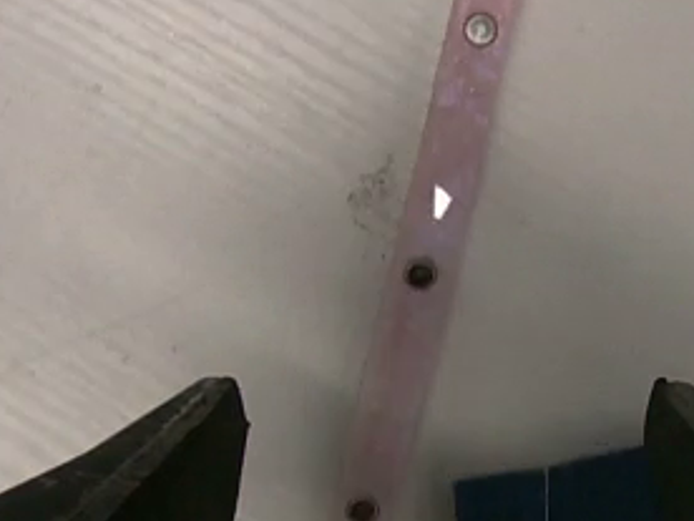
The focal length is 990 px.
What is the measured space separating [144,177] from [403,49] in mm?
54

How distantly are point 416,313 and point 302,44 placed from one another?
5.4 cm

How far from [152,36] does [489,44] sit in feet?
0.203

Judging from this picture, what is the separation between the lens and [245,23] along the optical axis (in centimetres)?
18.6

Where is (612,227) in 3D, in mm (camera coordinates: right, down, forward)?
(51, -6, 188)

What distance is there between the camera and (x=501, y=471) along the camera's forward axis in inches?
7.52

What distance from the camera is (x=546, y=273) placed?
189 mm

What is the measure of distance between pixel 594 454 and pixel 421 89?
7.8 centimetres

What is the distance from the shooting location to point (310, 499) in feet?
0.631

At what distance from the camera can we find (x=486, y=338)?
190mm

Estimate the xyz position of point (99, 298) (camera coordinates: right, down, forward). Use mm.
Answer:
(-46, 7, 190)

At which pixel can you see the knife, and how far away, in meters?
(443,202), 0.184 meters

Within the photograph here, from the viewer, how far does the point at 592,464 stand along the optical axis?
0.187m

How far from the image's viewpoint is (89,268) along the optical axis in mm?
189

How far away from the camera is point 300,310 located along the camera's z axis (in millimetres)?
190
